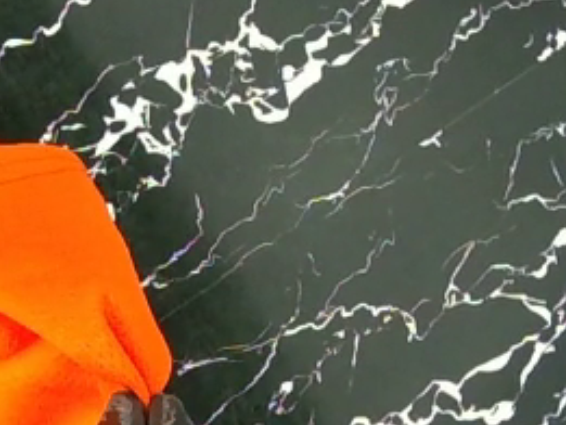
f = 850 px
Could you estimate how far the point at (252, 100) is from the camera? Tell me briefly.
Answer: The camera is separated from the point at (252, 100) by 464 mm.
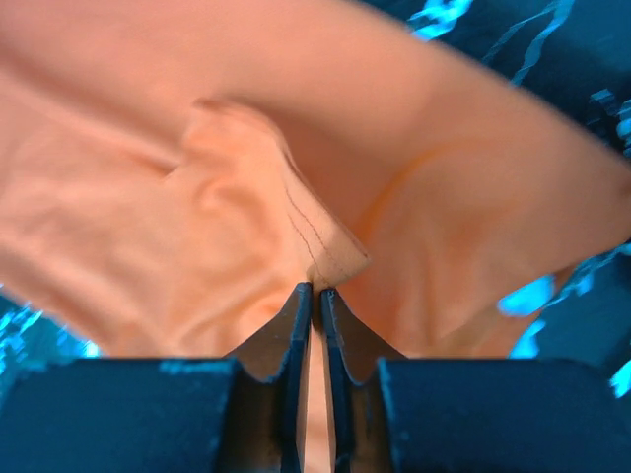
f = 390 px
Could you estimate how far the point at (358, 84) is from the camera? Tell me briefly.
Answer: The camera is separated from the point at (358, 84) by 198 mm.
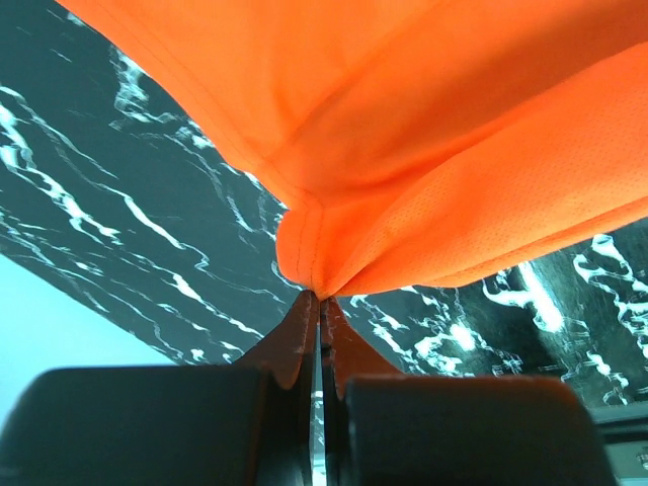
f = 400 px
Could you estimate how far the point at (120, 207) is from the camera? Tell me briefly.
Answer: The camera is separated from the point at (120, 207) by 259 mm.
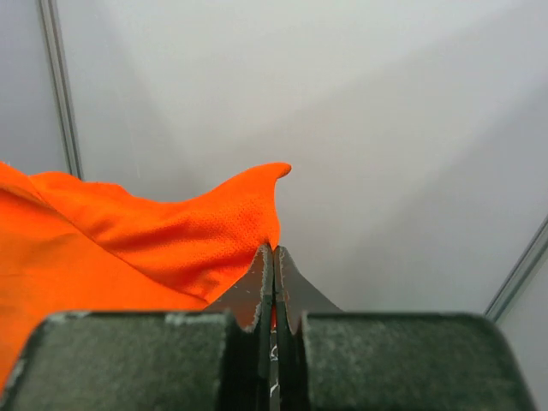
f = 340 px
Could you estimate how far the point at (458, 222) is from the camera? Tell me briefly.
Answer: The camera is separated from the point at (458, 222) by 707 mm.
